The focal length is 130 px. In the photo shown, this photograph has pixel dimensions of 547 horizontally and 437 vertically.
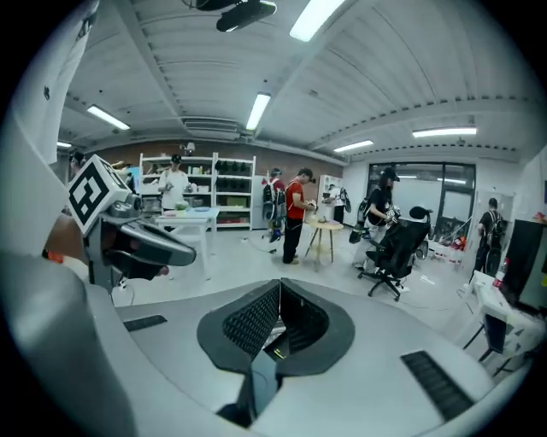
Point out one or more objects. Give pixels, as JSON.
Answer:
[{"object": "office chair", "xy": [398, 247]}]

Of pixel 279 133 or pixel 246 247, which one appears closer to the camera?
pixel 246 247

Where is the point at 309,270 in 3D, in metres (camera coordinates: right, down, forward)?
(0.467, 0.807, 1.847)

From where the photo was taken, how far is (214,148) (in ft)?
10.364

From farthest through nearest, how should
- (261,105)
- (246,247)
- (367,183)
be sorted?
(367,183)
(246,247)
(261,105)

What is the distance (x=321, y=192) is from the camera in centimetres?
449.6

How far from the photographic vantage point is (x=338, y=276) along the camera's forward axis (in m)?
1.689

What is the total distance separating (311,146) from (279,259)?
3639mm

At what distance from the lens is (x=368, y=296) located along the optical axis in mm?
1248

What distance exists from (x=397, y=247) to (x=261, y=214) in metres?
3.033

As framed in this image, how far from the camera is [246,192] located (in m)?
3.316

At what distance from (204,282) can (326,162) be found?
16.487ft

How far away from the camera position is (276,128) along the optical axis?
3.047m

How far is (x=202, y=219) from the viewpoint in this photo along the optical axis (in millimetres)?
1306

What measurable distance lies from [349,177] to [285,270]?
4.469 metres

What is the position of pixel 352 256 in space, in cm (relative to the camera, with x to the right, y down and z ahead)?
(145.4, 76.7, 230.0)

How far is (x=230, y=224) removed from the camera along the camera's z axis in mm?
3327

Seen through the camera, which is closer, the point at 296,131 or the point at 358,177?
the point at 296,131
